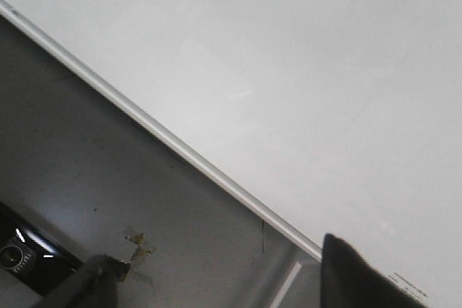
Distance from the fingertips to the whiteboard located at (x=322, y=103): 27.0 centimeters.
